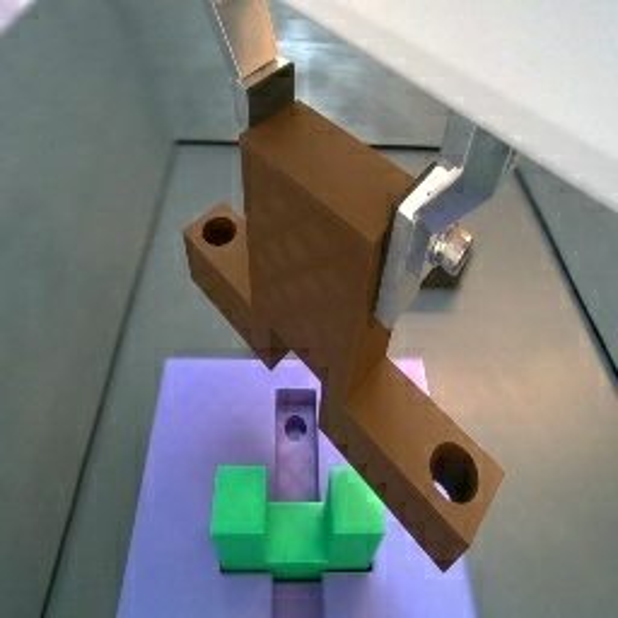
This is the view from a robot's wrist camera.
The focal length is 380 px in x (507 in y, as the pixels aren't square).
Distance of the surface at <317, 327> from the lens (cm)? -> 16.2 cm
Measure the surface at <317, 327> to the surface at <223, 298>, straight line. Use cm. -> 8.6 cm
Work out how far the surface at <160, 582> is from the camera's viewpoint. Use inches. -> 9.7 in
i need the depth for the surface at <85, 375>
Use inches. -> 14.1 in
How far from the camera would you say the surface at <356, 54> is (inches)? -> 23.4 in
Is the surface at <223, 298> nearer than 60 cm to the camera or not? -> Yes
